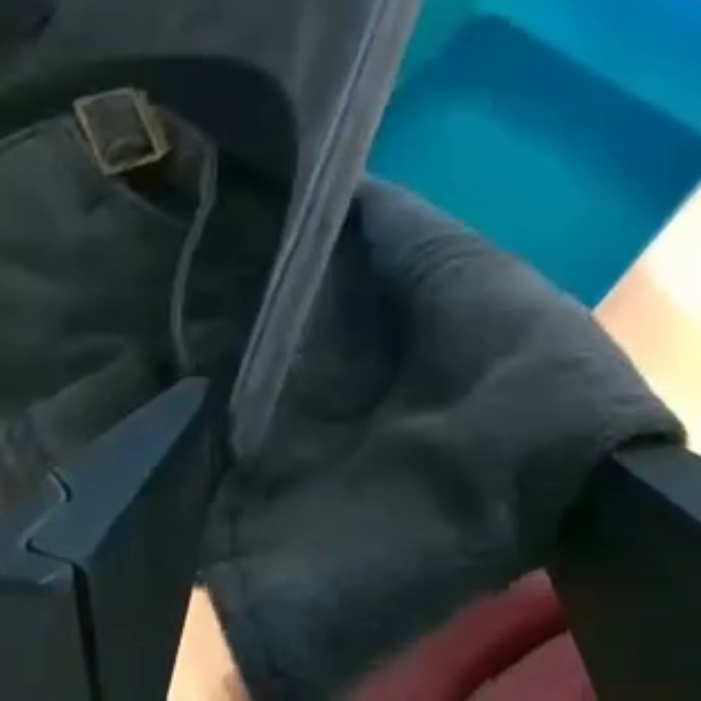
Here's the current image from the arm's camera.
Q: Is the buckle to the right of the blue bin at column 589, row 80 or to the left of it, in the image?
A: left
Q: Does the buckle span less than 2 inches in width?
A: yes
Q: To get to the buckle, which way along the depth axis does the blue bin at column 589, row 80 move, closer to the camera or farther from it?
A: closer
